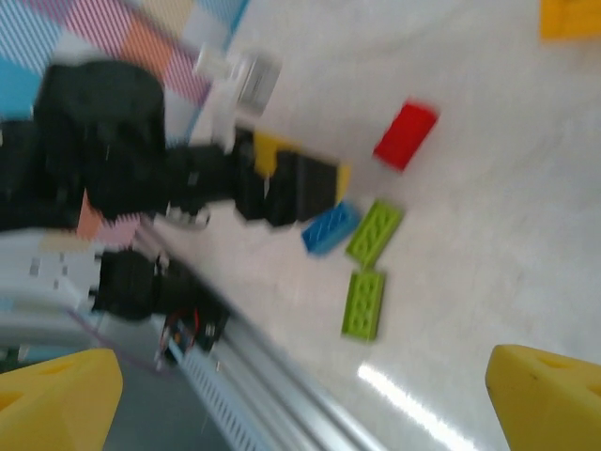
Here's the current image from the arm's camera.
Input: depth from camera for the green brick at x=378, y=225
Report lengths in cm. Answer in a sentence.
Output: The depth of the green brick at x=378, y=225 is 35.4 centimetres.
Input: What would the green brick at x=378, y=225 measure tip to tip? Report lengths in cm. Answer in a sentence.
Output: The estimate for the length of the green brick at x=378, y=225 is 6.3 centimetres.
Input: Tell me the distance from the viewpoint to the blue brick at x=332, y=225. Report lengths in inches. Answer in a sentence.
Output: The blue brick at x=332, y=225 lies at roughly 15.0 inches from the camera.
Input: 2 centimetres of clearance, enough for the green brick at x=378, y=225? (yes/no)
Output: No
